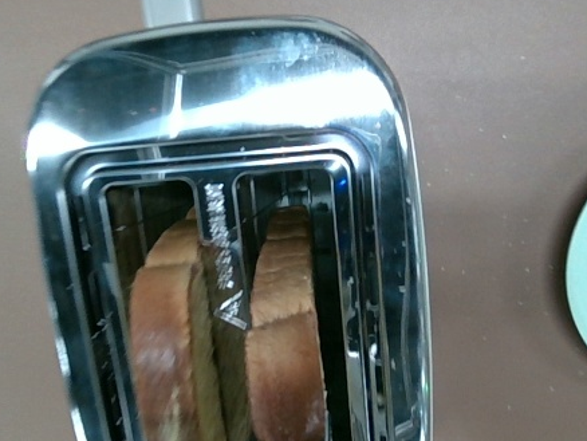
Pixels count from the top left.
(1) I want to know how far the crusty bread slice located at (284, 343) is from the camera.
A) 133 mm
B) 240 mm
Solution: A
(2) How distant is the spot at pixel (448, 153) from the spot at pixel (567, 290)?
A) 689 mm
B) 124 mm
C) 219 mm
D) 389 mm
Solution: B
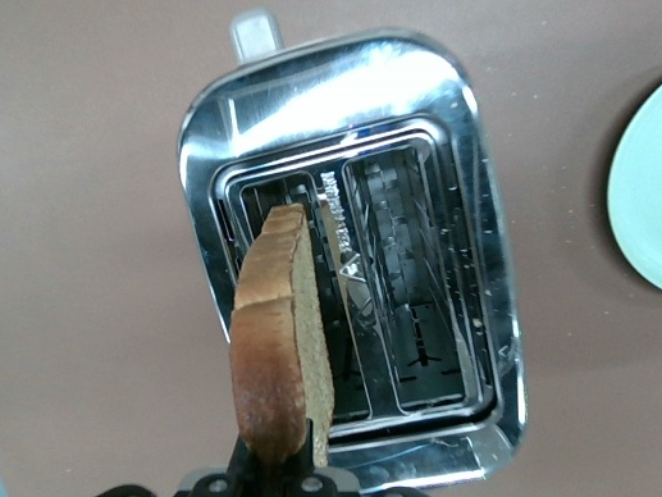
(3) I want to know how far the top slice located at (281, 342) is from the camera.
A) 315 mm
B) 206 mm
C) 135 mm
Solution: C
(4) How distant is the spot at pixel (151, 251) from the top slice located at (281, 342)?
A) 344 mm
B) 658 mm
C) 1261 mm
Solution: A
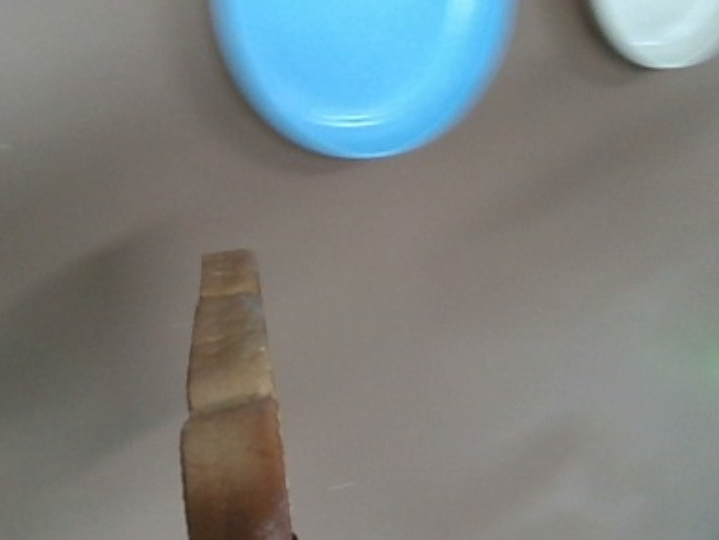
(5) I want to know how far the spot at pixel (570, 464) is from the camera.
A) 701 mm
B) 347 mm
Solution: A
(6) How distant is the spot at pixel (219, 36) from the spot at pixel (622, 273)?
A) 1843 mm
B) 879 mm
C) 419 mm
Solution: C
